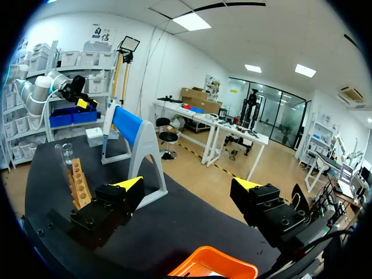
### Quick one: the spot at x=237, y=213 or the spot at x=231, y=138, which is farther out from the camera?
spot at x=231, y=138

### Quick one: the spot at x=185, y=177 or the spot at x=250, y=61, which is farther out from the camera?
spot at x=250, y=61

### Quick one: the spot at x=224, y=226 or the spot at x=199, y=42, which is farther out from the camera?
spot at x=199, y=42

